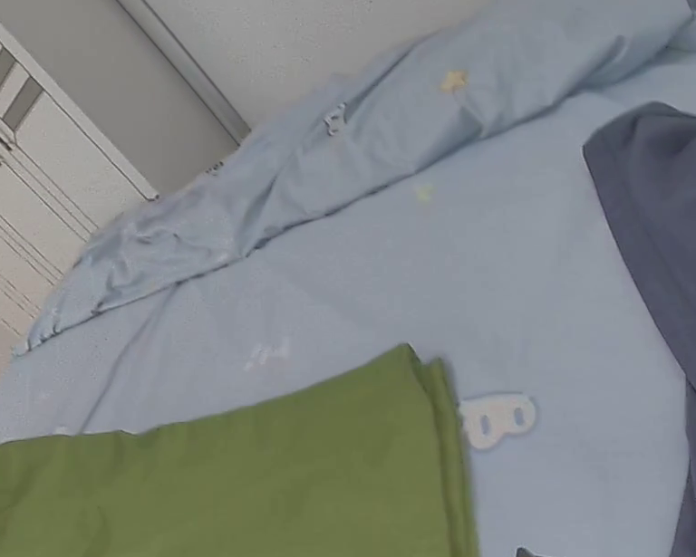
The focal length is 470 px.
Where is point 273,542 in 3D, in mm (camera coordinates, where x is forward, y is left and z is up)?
(242, 41, -152)

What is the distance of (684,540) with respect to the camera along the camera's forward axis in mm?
152

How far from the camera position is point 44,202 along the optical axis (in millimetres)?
1461

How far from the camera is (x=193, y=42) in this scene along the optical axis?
1529 mm

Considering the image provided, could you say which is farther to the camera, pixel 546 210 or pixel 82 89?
pixel 82 89

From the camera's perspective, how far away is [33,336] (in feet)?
3.523

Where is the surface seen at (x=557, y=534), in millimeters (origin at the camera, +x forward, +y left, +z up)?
(186, -98, -111)

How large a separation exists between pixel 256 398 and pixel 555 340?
23.8 centimetres

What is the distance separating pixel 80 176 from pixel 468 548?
5.096 ft

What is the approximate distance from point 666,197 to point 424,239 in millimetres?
210

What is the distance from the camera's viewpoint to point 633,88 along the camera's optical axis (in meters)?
0.418

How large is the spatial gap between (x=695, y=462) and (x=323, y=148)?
0.536 meters

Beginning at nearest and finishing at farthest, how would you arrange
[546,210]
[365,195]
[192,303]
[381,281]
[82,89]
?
[546,210], [381,281], [365,195], [192,303], [82,89]

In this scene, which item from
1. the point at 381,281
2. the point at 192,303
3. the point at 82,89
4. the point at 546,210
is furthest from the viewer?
the point at 82,89

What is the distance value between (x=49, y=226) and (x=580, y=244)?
177.1cm

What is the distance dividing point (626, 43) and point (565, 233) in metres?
0.247

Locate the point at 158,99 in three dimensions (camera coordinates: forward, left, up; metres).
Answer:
(1.472, 0.623, 0.620)

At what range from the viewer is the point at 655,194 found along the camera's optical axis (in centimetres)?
26.0

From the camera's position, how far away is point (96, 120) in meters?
1.231

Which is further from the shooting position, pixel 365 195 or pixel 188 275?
pixel 188 275

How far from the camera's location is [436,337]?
0.324 m

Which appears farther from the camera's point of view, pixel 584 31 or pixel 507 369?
pixel 584 31

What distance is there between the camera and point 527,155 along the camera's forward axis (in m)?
0.434
